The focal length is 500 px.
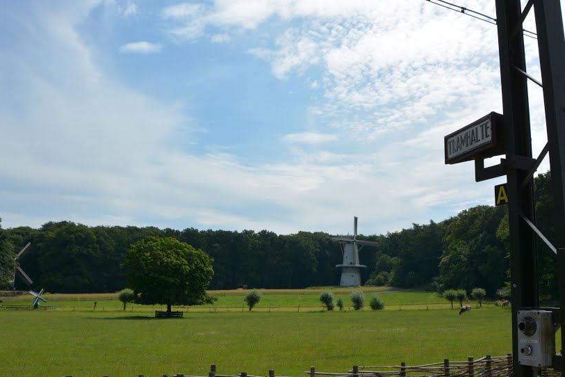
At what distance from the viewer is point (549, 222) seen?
180 feet

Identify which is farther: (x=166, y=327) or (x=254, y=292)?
(x=254, y=292)

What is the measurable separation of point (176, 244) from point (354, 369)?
47.0 meters

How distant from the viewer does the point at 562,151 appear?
405 cm

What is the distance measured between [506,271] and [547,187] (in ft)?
63.0

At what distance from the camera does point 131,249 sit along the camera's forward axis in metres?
55.2

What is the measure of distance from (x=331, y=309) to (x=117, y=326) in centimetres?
3279

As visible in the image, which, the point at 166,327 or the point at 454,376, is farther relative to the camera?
the point at 166,327

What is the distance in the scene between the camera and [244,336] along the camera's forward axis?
1257 inches

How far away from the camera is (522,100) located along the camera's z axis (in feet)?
15.9

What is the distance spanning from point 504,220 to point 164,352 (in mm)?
61357

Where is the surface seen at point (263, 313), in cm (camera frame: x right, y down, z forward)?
(-222, 1439, 5707)

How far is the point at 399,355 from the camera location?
72.8 ft

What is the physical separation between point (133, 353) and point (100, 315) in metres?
32.8

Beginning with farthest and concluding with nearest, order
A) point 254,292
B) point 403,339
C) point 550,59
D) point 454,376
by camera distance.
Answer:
1. point 254,292
2. point 403,339
3. point 454,376
4. point 550,59

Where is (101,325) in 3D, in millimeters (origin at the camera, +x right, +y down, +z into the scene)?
(-14610, 11054, 40691)

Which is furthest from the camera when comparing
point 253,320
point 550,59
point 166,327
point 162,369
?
point 253,320

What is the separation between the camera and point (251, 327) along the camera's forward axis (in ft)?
124

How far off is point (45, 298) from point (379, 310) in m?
53.4

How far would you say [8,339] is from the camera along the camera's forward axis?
3023cm

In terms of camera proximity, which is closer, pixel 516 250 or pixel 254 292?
pixel 516 250

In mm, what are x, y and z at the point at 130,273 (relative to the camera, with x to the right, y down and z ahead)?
(-15919, 8934, 53100)

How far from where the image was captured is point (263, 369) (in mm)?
19144
